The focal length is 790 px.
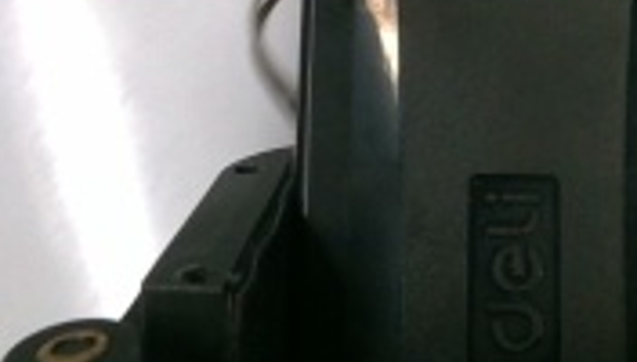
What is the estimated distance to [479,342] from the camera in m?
0.076

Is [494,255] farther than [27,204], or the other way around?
[27,204]

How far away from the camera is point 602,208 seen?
2.99 inches

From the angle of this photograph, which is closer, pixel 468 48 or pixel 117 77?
pixel 468 48

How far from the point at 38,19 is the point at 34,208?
0.098ft

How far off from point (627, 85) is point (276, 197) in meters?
0.038

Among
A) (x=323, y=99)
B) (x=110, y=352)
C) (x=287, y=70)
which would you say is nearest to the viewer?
(x=110, y=352)

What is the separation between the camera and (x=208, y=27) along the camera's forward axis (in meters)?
0.125

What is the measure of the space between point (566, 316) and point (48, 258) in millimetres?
81

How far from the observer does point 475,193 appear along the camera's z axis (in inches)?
3.07

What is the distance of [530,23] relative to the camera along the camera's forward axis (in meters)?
0.079

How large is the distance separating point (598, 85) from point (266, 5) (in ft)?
0.205

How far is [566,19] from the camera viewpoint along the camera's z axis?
0.078m

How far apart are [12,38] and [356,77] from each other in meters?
0.072

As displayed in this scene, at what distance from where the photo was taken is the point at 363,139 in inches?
3.17

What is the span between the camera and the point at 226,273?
0.214ft

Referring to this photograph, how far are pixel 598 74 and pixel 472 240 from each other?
0.021m

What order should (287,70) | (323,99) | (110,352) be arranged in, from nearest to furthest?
(110,352) → (323,99) → (287,70)

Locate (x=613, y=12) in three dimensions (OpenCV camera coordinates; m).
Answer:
(0.030, -0.017, 0.077)

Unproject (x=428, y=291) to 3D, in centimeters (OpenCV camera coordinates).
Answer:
(1.1, 1.1, 7.8)

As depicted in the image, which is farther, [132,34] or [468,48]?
[132,34]

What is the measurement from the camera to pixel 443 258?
7.8cm

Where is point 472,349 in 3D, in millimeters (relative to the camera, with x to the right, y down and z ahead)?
(15, 16, 76)
